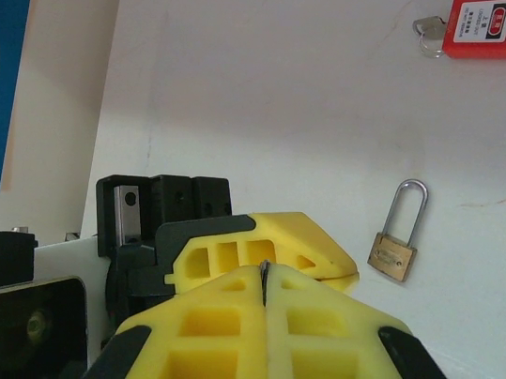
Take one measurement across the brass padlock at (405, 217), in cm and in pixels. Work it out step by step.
True size ≈ 7.2 cm
Edge pixels: (385, 273), (419, 181)
Size in pixels = √((419 - 385)² + (273 - 181)²) = 98 px
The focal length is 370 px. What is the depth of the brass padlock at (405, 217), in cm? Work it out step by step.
Distance = focal length × true size / size in pixels = 370 × 7.2 / 98 = 27.2 cm
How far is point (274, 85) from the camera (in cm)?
38.3
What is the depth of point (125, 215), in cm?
15.9
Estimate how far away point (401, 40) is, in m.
0.294
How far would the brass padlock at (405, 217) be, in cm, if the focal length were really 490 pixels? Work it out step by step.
Distance = focal length × true size / size in pixels = 490 × 7.2 / 98 = 36.0 cm
